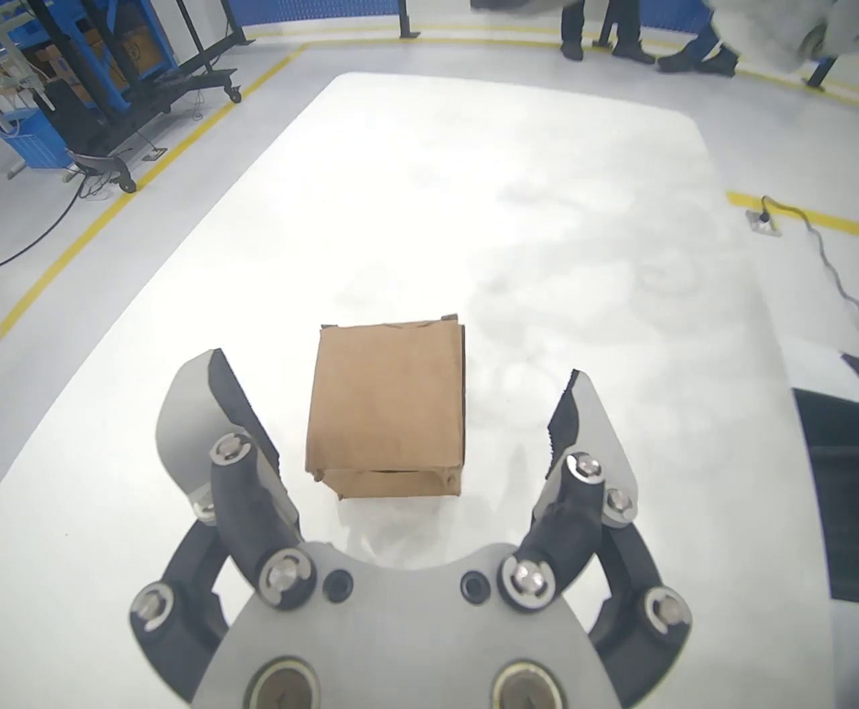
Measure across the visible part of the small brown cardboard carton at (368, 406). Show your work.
True size ≈ 7.2 cm
Opposite edges: (310, 406), (464, 406)
Size in pixels = 464 - 310 = 154 px
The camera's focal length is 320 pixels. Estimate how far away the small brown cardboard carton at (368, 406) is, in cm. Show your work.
Depth = focal length × true size / size in pixels = 320 × 7.2 / 154 = 15.0 cm
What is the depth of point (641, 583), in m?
0.069
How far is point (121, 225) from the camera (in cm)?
142.1
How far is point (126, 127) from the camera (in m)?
1.663
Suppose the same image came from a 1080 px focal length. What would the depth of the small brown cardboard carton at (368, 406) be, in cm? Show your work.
Depth = focal length × true size / size in pixels = 1080 × 7.2 / 154 = 50.5 cm
